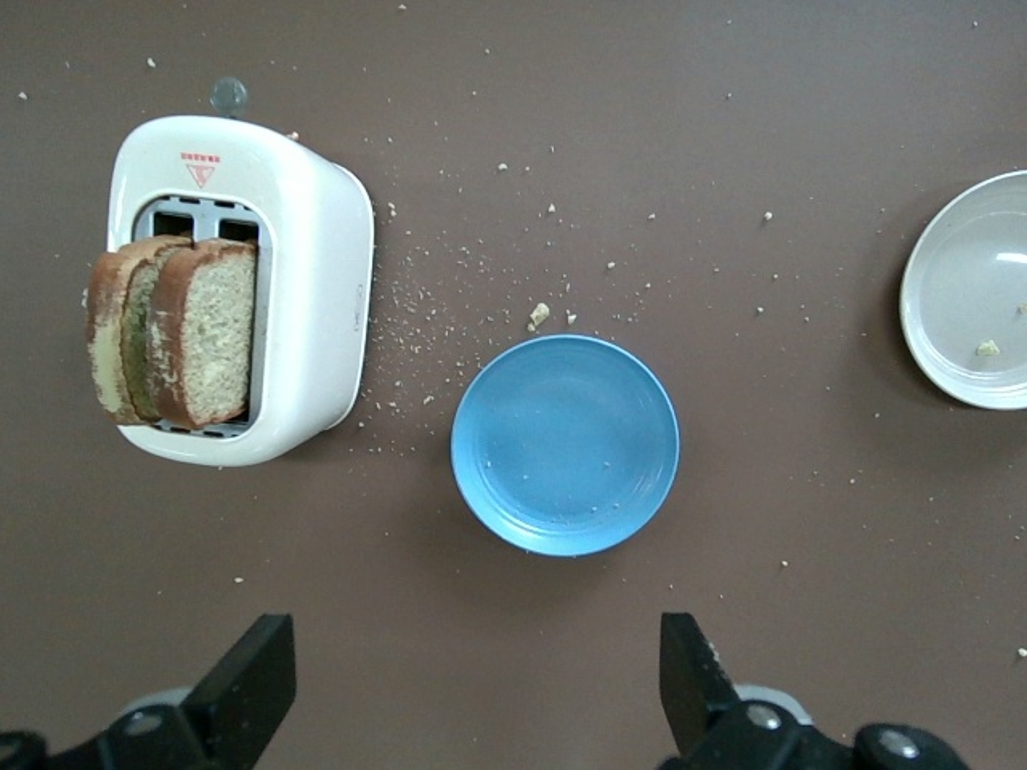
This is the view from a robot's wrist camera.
Please work out how wide the blue plate near (565, 429) is.
Around 7.7 inches.
How far is the blue plate near (565, 429) from where the picture was taken?
Around 21.9 inches.
Estimate, in the real 3D scene, the distance from the brown wholegrain bread slice near (122, 279) to the blue plate near (565, 429).
Around 13.9 inches.
Camera-to-brown wholegrain bread slice near (122, 279) range?
Around 12.8 inches.
